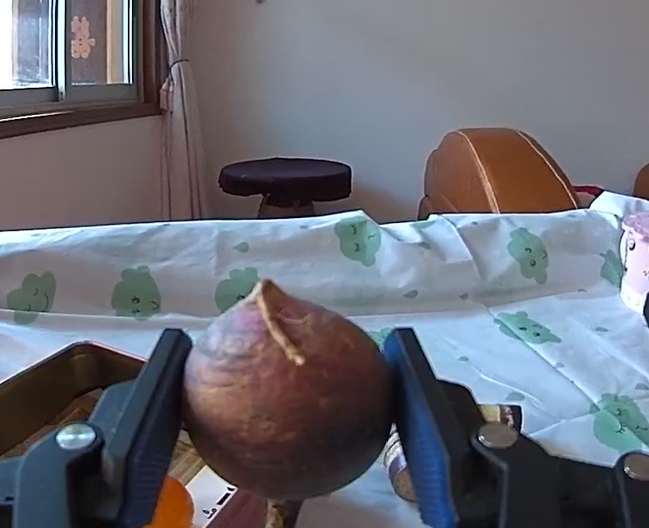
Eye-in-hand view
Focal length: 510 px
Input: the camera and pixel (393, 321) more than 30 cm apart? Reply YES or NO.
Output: YES
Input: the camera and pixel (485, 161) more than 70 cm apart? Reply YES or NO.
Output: YES
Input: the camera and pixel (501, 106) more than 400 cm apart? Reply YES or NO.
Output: NO
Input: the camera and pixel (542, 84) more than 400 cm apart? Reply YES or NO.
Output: NO
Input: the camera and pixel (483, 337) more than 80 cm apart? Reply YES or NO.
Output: NO
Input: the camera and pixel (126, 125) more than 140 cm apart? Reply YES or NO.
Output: YES
